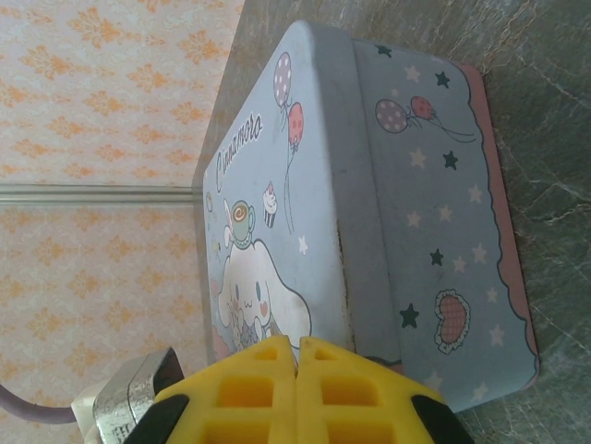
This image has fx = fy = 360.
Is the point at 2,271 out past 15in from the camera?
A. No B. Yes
B. Yes
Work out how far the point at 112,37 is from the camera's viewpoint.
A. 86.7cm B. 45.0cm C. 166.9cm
B. 45.0cm
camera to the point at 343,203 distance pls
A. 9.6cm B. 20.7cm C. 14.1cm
A. 9.6cm
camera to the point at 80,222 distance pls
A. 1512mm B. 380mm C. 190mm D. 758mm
D. 758mm
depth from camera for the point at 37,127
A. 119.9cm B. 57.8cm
B. 57.8cm
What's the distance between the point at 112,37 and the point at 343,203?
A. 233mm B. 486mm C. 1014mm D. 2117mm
B. 486mm
